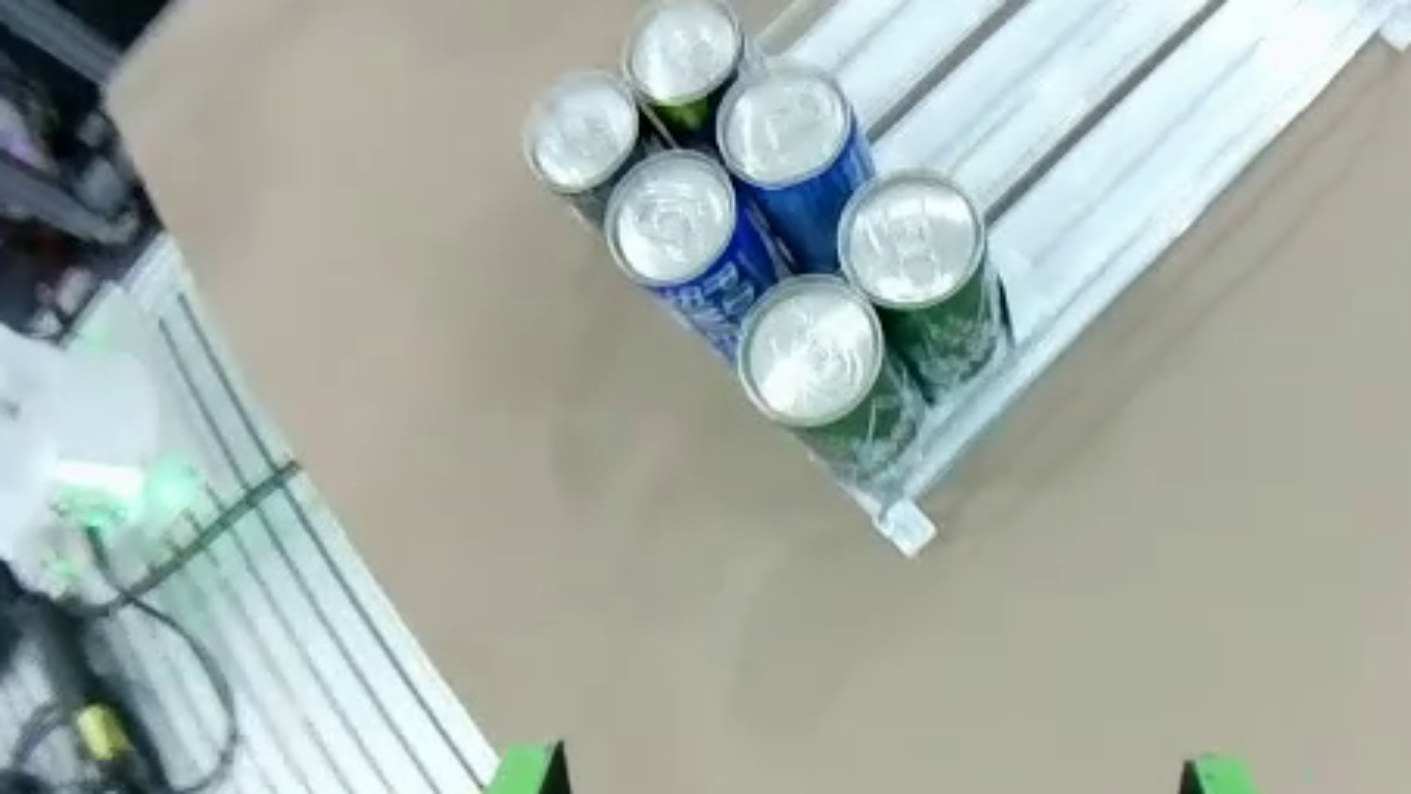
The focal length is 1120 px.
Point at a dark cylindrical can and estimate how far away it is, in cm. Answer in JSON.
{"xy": [817, 372], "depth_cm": 38.6}
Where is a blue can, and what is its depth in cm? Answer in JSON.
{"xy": [789, 141], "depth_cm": 40.4}
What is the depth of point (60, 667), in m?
0.716
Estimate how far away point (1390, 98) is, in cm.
49.7
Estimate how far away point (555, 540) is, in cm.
55.0
